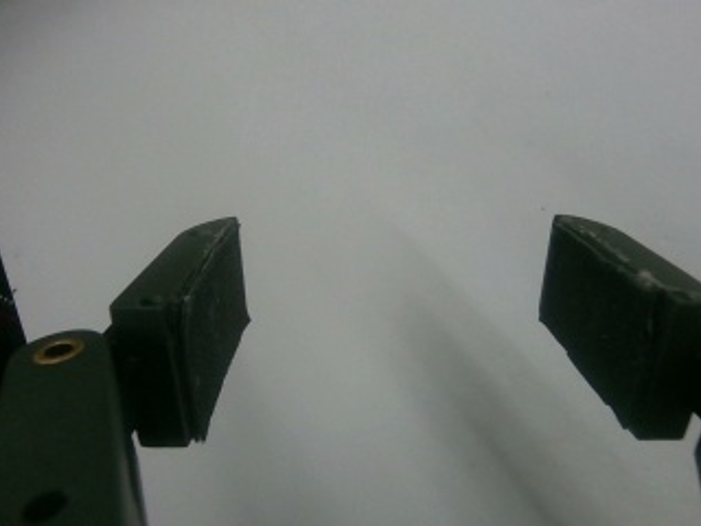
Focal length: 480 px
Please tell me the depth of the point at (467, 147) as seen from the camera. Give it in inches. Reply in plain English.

Depth: 7.7 inches.

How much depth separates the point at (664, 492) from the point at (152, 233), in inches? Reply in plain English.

Looks like 3.6 inches.

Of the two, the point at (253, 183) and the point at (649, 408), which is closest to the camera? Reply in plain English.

The point at (649, 408).

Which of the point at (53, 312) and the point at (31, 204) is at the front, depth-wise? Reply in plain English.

The point at (53, 312) is nearer.

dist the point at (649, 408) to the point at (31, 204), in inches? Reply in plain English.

About 10.7 inches, straight-line.

